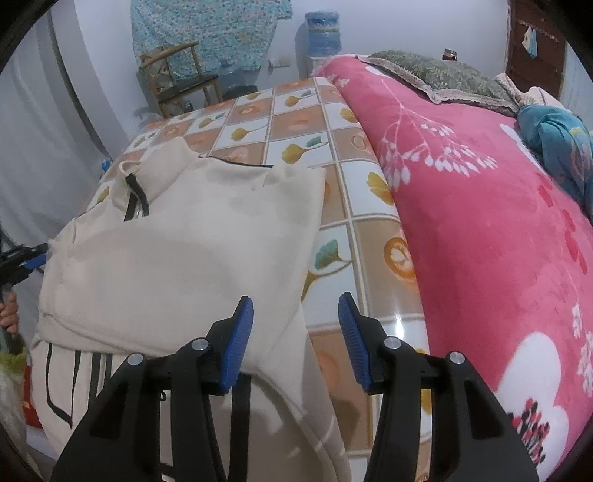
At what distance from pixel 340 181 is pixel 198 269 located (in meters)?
0.177

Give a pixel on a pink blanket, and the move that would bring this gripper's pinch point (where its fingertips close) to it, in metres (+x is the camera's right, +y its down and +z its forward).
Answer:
(482, 223), offset (0.178, -0.058, 0.033)

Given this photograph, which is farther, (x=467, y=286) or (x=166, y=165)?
(x=166, y=165)

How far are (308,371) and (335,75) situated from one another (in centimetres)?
61.7

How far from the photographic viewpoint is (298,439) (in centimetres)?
12.0

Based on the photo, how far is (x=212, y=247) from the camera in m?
0.209

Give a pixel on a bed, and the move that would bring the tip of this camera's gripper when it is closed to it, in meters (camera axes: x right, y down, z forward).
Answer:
(334, 122), offset (0.065, -0.239, 0.208)

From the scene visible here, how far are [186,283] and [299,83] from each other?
0.511 meters

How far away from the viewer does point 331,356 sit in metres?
0.151

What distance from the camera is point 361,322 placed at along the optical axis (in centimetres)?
9.2

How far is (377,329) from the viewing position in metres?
0.088

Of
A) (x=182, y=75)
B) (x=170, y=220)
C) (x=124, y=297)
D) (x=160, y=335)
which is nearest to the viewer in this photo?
(x=160, y=335)

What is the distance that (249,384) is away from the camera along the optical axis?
0.149m

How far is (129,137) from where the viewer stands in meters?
1.307

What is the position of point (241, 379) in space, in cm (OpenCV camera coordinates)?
(-4.1, 10.4, 15.2)

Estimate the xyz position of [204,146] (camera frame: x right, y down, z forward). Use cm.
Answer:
(-16.6, -18.2, 37.1)

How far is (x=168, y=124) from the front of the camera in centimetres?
48.5

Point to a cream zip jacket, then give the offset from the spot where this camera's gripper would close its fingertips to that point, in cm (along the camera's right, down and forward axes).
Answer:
[178,260], offset (-11.7, -2.2, 8.0)

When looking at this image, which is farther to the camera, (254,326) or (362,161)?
(362,161)

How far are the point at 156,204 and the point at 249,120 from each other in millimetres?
251
